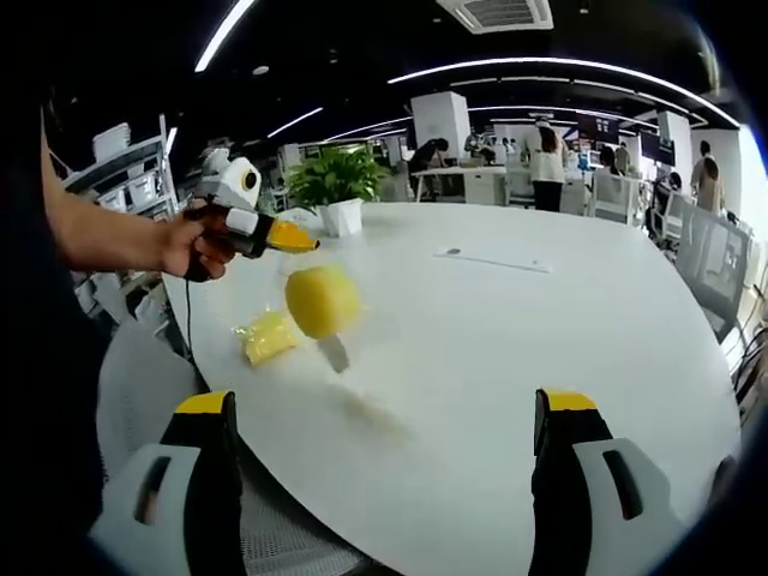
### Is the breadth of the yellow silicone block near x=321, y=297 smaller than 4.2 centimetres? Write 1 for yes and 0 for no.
0

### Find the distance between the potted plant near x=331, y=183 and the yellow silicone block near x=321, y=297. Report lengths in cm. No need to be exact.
62 centimetres.

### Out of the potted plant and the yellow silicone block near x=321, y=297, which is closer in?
The yellow silicone block.

